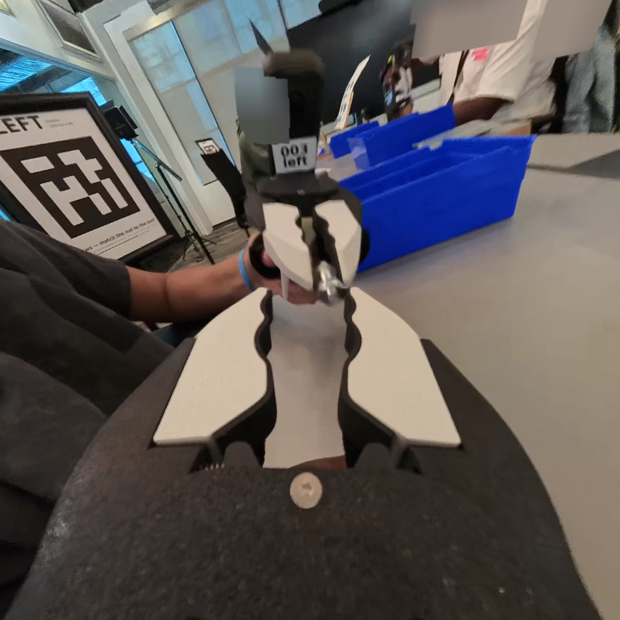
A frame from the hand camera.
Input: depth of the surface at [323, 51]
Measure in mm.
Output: 2940 millimeters
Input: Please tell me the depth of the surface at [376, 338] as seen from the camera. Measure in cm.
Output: 9.3 centimeters
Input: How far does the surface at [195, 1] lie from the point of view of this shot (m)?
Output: 3.332 meters
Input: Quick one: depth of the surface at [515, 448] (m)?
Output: 0.060 meters
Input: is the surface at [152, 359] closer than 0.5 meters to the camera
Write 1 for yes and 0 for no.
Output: 1
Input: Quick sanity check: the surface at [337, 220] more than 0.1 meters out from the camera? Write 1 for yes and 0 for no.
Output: 1
